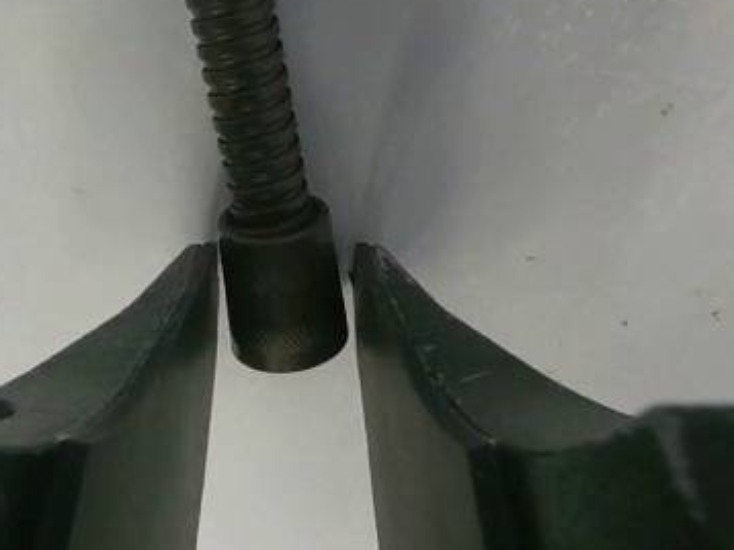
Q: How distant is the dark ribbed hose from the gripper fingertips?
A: About 1.5 centimetres straight-line.
